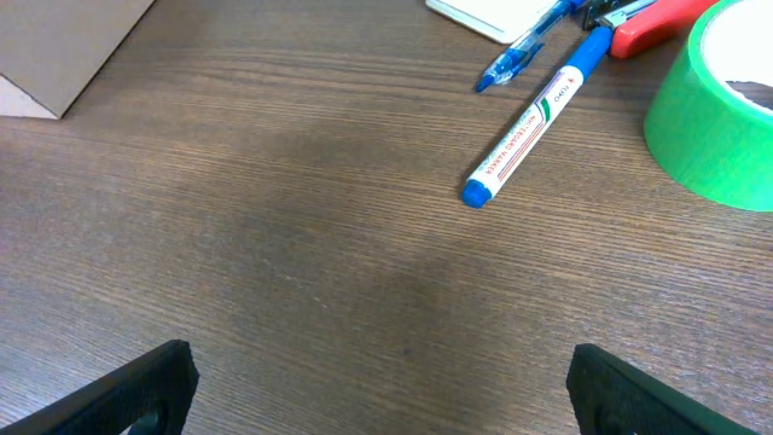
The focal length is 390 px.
[request] For a narrow frame that holds only half the photo, left or right, which half should go in so the tape roll is excluded?
[reply] Left.
[request] If you stood in front of the camera looking at it, would the tape roll be on your right?
[reply] No.
